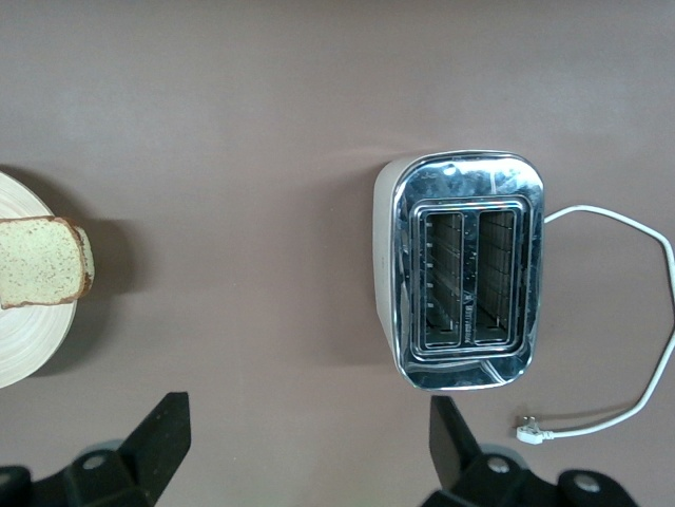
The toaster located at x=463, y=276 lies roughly 28.4 cm from the fingertips.
